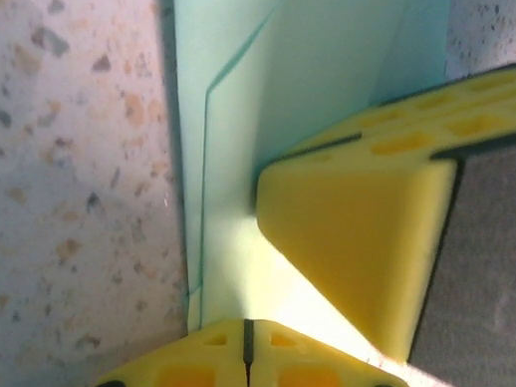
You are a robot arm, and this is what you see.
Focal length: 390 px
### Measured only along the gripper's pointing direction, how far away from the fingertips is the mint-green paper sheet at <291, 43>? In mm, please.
20

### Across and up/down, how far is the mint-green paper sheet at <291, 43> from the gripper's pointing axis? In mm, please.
right: 8, then up: 65

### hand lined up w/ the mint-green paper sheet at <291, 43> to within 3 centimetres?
no

